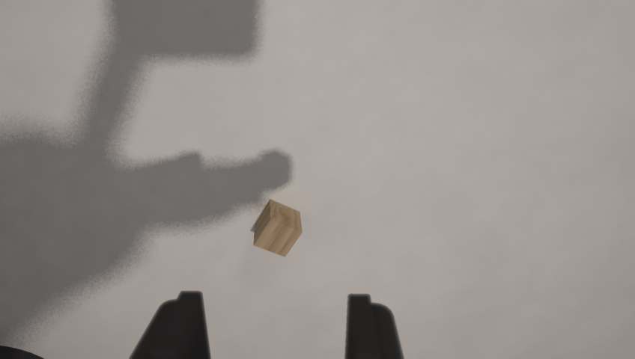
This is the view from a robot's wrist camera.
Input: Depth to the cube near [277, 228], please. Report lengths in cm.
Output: approximately 20.5 centimetres
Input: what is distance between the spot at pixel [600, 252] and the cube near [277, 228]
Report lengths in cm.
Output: approximately 24.0 centimetres
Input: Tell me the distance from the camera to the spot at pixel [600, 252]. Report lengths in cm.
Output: approximately 27.4 centimetres
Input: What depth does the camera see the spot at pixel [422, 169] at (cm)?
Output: approximately 22.0 centimetres
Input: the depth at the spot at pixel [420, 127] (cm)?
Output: approximately 20.6 centimetres
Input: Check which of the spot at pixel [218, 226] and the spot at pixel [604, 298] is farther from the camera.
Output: the spot at pixel [604, 298]
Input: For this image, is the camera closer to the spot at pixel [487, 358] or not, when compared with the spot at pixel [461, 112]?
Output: no
